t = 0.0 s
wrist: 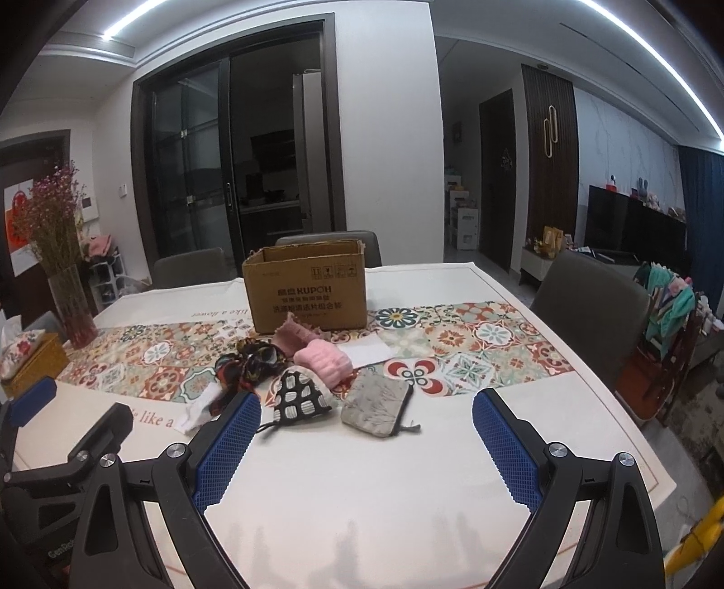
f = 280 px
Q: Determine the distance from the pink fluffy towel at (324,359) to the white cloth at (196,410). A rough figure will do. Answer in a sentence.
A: The actual distance between the pink fluffy towel at (324,359) and the white cloth at (196,410) is close to 21 centimetres.
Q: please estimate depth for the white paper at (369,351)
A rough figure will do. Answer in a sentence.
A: From the viewpoint of this photo, the white paper at (369,351) is 47 centimetres away.
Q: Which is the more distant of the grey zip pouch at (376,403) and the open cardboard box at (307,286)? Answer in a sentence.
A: Seen from the camera, of the grey zip pouch at (376,403) and the open cardboard box at (307,286) the further one is the open cardboard box.
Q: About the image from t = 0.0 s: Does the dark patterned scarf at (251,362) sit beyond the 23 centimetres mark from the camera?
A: Yep.
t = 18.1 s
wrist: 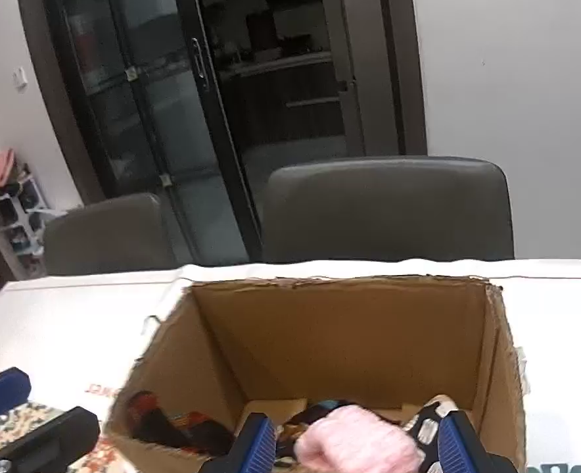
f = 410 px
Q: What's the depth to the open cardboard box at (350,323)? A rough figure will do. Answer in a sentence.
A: Seen from the camera, the open cardboard box at (350,323) lies at a depth of 29 centimetres.
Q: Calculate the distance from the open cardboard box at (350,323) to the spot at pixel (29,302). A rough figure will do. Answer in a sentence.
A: A straight line from the open cardboard box at (350,323) to the spot at pixel (29,302) would be 75 centimetres long.
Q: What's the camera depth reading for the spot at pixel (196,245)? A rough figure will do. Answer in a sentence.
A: Along the camera's viewing axis, the spot at pixel (196,245) is 192 centimetres out.
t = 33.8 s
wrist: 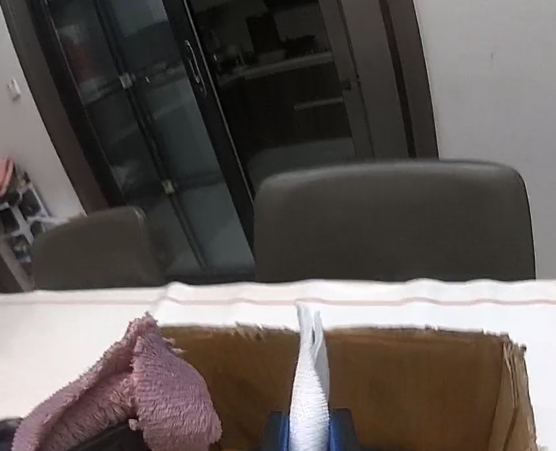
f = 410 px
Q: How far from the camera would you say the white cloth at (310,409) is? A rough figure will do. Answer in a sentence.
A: Looking through the camera, the white cloth at (310,409) is about 11 centimetres away.
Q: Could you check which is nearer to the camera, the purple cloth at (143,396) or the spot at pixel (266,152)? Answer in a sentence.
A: Checking the purple cloth at (143,396) against the spot at pixel (266,152), the one with less depth is the purple cloth at (143,396).
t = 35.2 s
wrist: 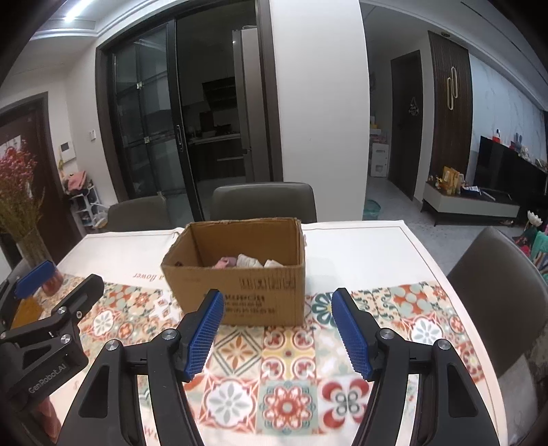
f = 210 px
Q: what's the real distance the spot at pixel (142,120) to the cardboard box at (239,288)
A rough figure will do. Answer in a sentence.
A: Going straight from the spot at pixel (142,120) to the cardboard box at (239,288) covers 174 centimetres.
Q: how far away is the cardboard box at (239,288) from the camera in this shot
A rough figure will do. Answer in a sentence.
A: The distance between the lens and the cardboard box at (239,288) is 31 centimetres.
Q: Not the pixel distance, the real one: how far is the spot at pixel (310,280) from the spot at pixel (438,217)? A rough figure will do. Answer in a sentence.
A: The segment joining the spot at pixel (310,280) and the spot at pixel (438,217) has a length of 222 centimetres.
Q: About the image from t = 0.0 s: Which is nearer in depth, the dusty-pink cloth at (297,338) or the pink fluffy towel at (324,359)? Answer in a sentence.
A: Of the two, the dusty-pink cloth at (297,338) and the pink fluffy towel at (324,359), the one nearest the camera is the pink fluffy towel.
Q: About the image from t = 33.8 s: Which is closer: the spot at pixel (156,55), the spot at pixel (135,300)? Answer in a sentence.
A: Between the spot at pixel (156,55) and the spot at pixel (135,300), the lens is nearest to the spot at pixel (135,300).
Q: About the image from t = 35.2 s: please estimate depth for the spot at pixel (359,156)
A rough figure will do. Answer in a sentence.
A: The z-distance from the camera to the spot at pixel (359,156) is 126 centimetres.
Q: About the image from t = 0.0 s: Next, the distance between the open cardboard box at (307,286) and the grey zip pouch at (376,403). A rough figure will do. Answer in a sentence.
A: Between the open cardboard box at (307,286) and the grey zip pouch at (376,403), the distance is 25 centimetres.
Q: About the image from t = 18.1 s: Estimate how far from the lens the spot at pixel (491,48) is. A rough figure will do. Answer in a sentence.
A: The estimated depth of the spot at pixel (491,48) from the camera is 97 centimetres.
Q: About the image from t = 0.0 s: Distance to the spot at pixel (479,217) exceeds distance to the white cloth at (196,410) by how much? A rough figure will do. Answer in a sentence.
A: The depth gap between the white cloth at (196,410) and the farther spot at pixel (479,217) is 308 centimetres.
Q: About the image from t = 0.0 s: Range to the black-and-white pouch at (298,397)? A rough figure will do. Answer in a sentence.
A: The picture puts the black-and-white pouch at (298,397) at a depth of 34 centimetres.
